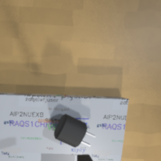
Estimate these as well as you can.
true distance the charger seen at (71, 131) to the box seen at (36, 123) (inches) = 1.9
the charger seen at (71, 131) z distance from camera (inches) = 7.4
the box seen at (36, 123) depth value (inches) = 8.0
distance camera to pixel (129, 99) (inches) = 10.0
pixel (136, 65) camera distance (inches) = 10.0
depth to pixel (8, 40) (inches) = 8.3
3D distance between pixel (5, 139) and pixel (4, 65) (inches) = 3.8
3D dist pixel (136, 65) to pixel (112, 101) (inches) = 2.5
